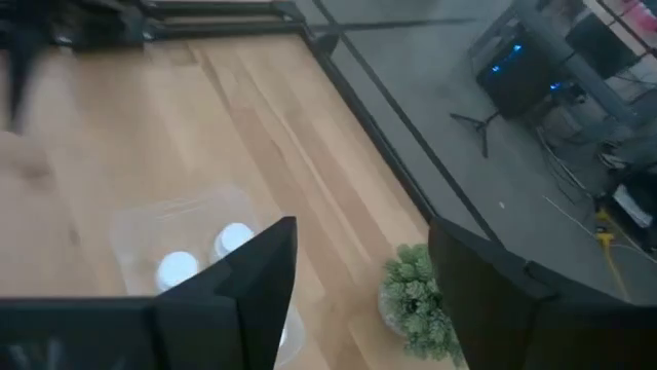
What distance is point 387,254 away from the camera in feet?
1.745

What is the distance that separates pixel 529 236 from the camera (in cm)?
220.3

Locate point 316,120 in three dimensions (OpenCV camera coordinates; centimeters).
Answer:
(-2.1, -11.3, 61.0)

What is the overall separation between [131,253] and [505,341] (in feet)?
1.363

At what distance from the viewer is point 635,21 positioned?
236.2 centimetres

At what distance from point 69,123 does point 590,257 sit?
305.0 centimetres

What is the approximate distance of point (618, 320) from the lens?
40mm

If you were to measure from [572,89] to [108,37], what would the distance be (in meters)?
3.315

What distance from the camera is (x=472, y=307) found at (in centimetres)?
7.6

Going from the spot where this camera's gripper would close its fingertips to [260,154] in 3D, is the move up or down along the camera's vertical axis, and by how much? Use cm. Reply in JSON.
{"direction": "up", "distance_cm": 6.2}

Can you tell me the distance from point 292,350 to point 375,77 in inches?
86.32

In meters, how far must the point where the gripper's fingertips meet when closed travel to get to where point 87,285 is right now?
0.370

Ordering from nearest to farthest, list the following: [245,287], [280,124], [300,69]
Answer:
[245,287], [280,124], [300,69]

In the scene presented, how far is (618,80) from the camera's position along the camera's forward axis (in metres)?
2.609

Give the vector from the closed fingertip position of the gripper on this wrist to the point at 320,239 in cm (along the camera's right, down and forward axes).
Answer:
(-2.2, 6.7, 38.5)

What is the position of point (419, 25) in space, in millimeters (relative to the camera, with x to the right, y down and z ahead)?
(840, -1445, 3034)

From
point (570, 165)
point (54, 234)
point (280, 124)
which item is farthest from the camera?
point (570, 165)

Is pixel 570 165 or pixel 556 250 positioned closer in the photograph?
pixel 556 250

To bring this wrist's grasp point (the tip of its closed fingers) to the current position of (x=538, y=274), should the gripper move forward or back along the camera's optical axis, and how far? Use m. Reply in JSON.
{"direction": "back", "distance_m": 0.044}

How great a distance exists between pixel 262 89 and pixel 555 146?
10.628 ft

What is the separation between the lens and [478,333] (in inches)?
2.92

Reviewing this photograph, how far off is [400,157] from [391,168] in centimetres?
2.8

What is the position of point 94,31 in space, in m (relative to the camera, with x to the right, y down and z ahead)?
(-0.337, -0.218, 0.473)

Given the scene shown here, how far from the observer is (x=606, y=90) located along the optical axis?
99.28 inches

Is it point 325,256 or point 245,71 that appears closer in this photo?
point 325,256

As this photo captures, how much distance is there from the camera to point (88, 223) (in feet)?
1.237

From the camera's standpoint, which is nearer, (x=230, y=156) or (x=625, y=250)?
(x=230, y=156)
